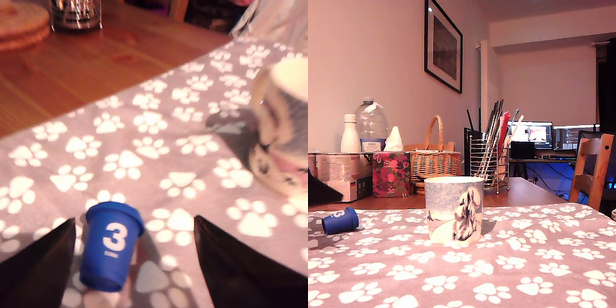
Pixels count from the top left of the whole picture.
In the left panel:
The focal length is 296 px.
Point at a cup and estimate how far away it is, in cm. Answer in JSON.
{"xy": [295, 128], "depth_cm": 19.2}
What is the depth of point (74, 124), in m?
0.292
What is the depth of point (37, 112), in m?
0.311
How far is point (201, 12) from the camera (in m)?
2.215
